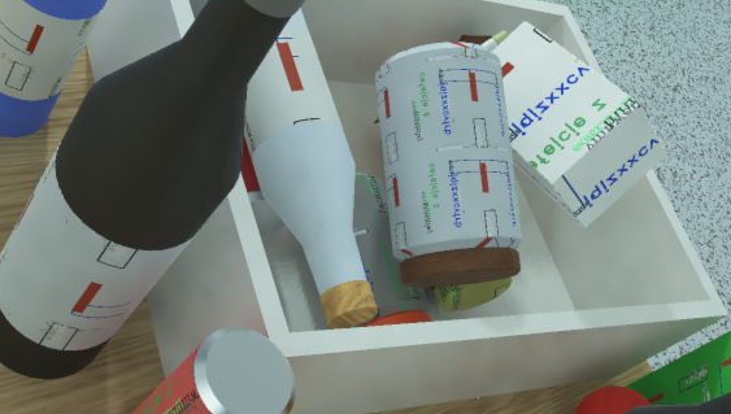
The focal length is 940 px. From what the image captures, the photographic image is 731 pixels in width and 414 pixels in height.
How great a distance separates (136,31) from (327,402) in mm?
265

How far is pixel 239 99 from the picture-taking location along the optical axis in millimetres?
382

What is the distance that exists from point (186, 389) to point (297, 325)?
0.21 metres

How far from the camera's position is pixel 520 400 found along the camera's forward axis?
0.72m

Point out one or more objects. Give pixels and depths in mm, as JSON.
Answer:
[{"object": "bottle", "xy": [140, 170], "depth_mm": 383}, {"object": "box", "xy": [573, 126], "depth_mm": 632}]

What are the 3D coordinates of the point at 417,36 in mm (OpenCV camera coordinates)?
(43, -140, 778)

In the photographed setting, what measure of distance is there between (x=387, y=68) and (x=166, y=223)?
0.24 meters

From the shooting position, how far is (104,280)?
0.44 meters

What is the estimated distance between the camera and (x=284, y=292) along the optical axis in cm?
64.4

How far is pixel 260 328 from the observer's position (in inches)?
18.74

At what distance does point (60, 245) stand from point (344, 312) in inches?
6.58

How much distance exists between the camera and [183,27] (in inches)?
21.86

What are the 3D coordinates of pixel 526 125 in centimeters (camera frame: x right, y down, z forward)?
(11.1, -5.6, 65.2)

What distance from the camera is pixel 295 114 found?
1.840 ft

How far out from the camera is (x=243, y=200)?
509 millimetres
